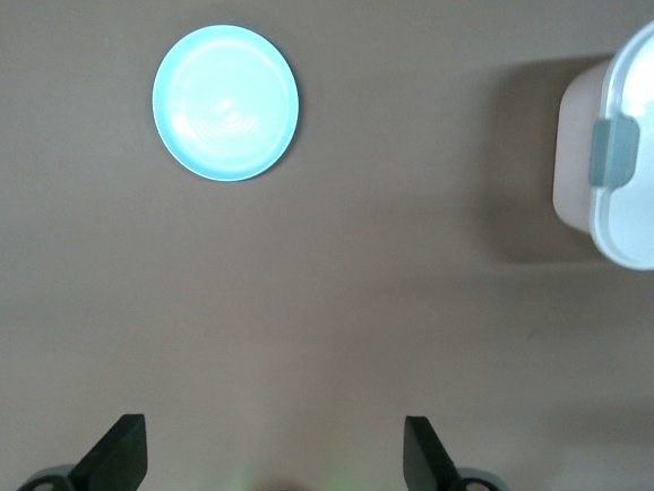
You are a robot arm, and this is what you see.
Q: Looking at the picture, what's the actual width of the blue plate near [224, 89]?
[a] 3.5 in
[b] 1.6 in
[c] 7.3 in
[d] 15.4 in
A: [c]
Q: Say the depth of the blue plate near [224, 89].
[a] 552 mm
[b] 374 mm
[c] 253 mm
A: [a]
